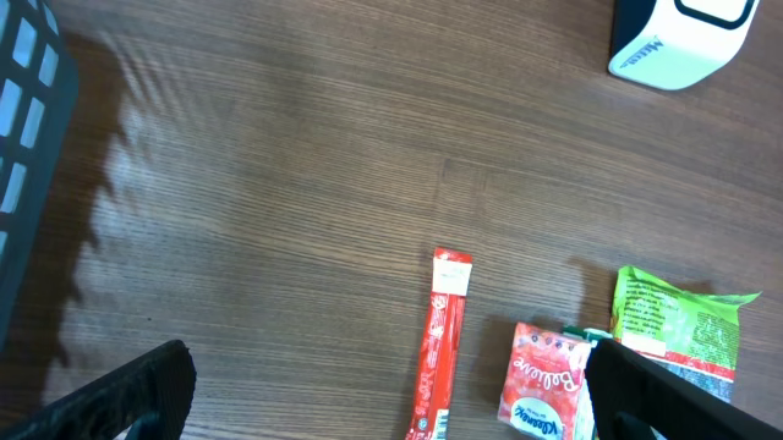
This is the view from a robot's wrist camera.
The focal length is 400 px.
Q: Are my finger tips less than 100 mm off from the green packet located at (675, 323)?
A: no
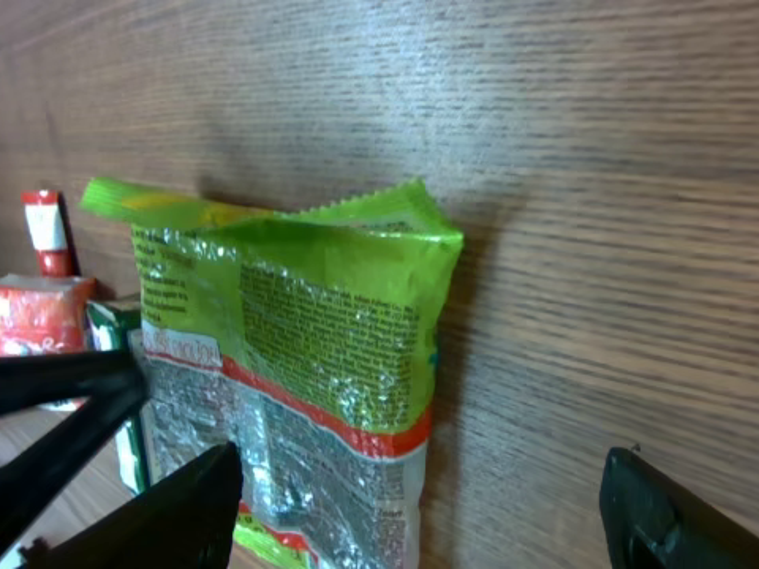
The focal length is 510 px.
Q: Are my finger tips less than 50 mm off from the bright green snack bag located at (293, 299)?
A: no
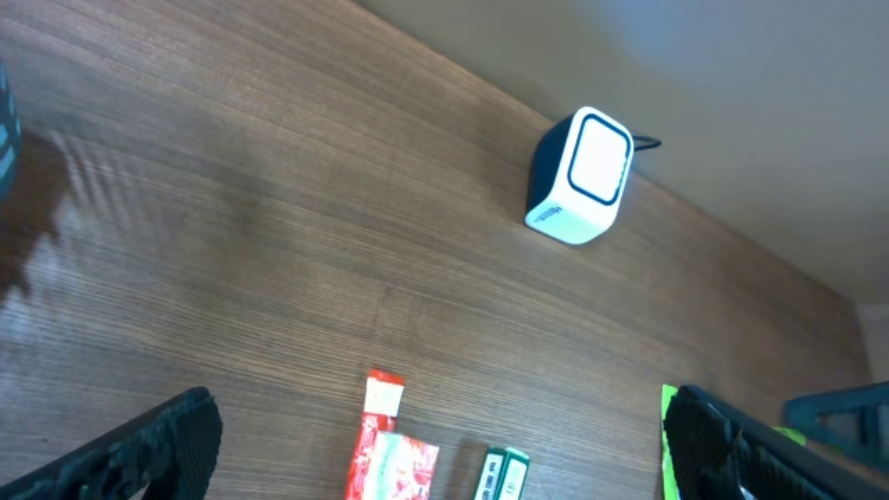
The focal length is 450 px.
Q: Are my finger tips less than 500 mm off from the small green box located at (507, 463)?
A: yes
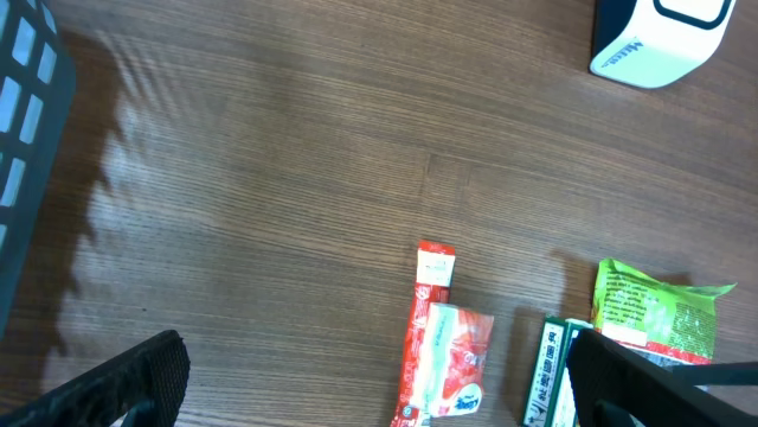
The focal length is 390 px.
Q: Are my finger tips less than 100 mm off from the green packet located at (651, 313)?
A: no
